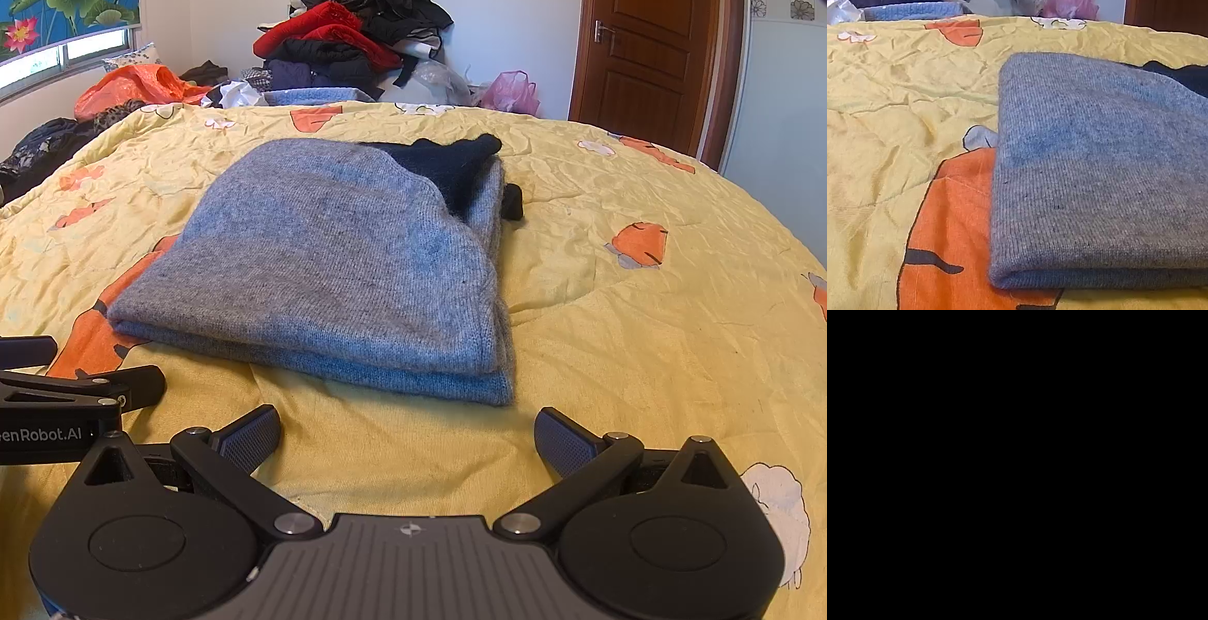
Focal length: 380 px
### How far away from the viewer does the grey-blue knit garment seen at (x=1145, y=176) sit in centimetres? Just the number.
19.6

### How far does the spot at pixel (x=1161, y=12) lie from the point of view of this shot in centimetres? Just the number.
219.1

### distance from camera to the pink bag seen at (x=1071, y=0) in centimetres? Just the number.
193.3

